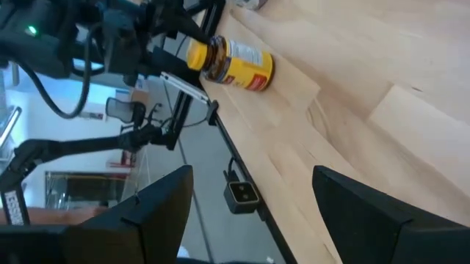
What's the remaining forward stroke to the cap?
272 mm
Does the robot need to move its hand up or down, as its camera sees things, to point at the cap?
up
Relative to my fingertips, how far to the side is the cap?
left: 65 mm
